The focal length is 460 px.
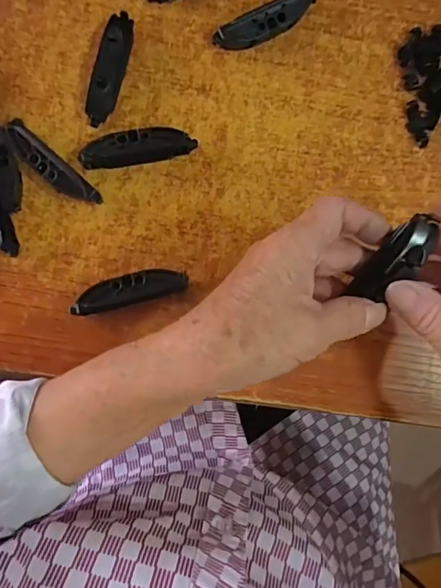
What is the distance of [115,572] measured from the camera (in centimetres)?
23.5

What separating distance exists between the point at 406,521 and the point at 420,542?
1.68 inches

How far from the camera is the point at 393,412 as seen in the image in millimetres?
341

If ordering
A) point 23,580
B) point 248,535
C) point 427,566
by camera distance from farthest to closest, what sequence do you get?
point 427,566 → point 248,535 → point 23,580

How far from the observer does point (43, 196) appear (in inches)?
12.98

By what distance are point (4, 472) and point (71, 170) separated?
200 mm

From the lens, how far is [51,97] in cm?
33.3

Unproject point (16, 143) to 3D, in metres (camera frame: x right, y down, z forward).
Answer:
(-0.140, -0.104, 0.313)

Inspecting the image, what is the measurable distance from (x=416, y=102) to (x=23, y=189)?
0.299 meters

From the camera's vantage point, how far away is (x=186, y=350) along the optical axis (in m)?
0.212

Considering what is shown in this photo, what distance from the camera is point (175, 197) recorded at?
33.7 cm

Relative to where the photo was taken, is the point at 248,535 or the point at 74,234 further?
the point at 74,234

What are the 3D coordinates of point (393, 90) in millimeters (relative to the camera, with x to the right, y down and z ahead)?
(133, -156, 351)

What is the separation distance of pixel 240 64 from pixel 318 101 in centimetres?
6.5

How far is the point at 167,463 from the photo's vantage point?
357mm

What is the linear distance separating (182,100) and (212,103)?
0.89 inches

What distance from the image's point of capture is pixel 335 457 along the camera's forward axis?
41.2cm

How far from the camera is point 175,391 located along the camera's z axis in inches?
8.45

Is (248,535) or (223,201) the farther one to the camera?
(223,201)

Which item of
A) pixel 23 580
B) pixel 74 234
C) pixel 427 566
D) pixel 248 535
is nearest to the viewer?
pixel 23 580

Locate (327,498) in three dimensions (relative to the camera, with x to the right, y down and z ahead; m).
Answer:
(0.092, 0.176, 0.395)

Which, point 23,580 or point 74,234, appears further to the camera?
point 74,234

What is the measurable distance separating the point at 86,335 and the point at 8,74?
19.9cm
